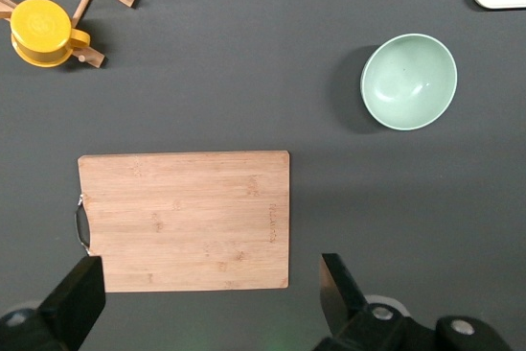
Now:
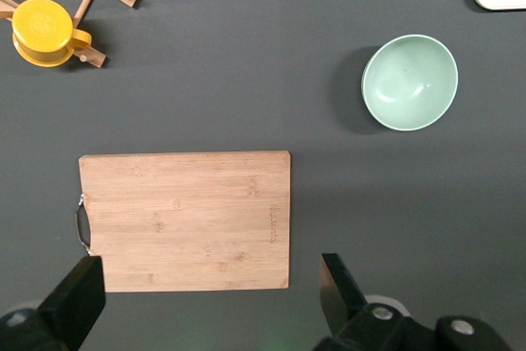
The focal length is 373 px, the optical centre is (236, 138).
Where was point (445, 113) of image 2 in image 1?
[445, 112]
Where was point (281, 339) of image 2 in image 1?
[280, 338]
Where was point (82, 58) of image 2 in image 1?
[81, 59]
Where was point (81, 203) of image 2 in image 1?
[81, 204]
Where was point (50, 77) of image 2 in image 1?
[48, 77]
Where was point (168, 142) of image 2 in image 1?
[167, 142]
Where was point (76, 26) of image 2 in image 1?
[74, 26]
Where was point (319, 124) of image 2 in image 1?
[318, 123]
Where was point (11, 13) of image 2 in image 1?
[9, 14]
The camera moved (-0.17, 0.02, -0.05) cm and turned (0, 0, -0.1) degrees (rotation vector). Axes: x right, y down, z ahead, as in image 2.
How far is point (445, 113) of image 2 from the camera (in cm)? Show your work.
In image 1: (445, 112)
Lens distortion: small
Without the rotation = (445, 112) rotated by (0, 0, 0.1) degrees = (445, 112)
Parallax in y = 112 − 113 = -1 px, too small to triangulate
Estimated depth ≈ 58.5 cm
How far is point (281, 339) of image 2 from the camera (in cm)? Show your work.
In image 1: (280, 338)
Lens distortion: small
Without the rotation = (280, 338) rotated by (0, 0, 0.1) degrees = (280, 338)
Parallax in x = 280 − 281 = -1 px, too small to triangulate
Estimated depth ≈ 66.7 cm
